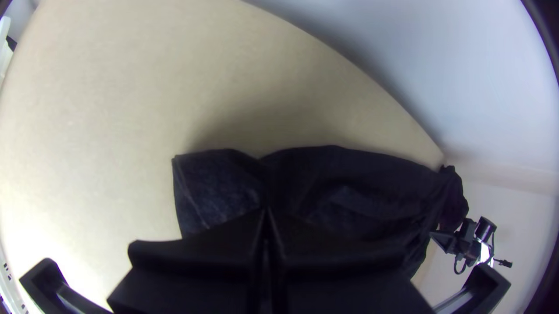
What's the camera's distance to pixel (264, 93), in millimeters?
170 mm

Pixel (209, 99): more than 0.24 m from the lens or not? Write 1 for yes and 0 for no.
0

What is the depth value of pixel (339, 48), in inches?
13.0 in

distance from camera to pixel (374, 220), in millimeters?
236 mm

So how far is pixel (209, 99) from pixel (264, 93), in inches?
1.9 in

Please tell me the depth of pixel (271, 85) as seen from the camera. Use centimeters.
17.2 cm

